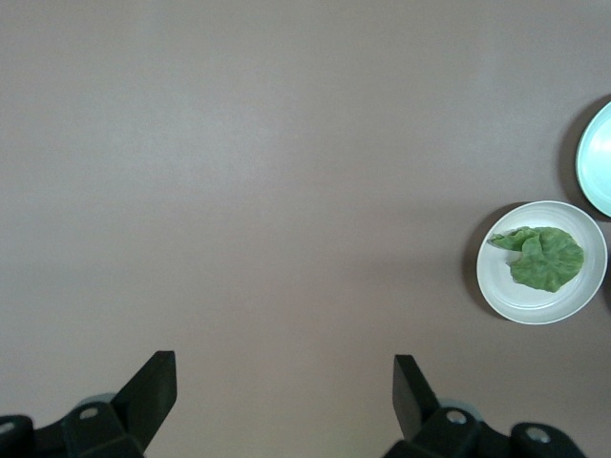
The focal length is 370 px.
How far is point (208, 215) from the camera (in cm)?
60.2
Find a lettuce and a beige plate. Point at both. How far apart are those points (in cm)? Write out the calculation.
Lettuce: at (542, 257), depth ≈ 57.5 cm
Beige plate: at (572, 298), depth ≈ 58.6 cm
Difference across the image ≈ 8.6 cm
Depth difference = 58.6 - 57.5 = 1.1 cm
Total distance = √(difference across the image² + depth difference²) = √(8.6² + 1.1²) = 8.7 cm
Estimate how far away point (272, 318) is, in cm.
62.6
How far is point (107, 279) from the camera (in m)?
0.627
